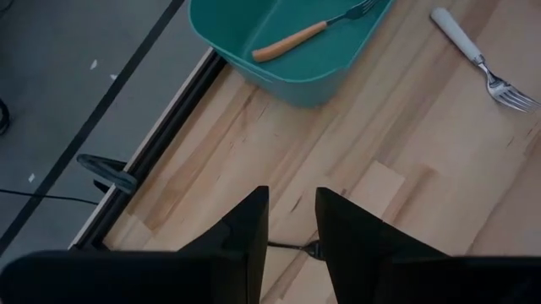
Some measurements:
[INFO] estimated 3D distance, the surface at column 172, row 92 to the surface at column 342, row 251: 1479 mm.
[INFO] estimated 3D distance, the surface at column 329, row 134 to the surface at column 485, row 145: 180 mm.
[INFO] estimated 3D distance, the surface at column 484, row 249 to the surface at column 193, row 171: 364 mm.
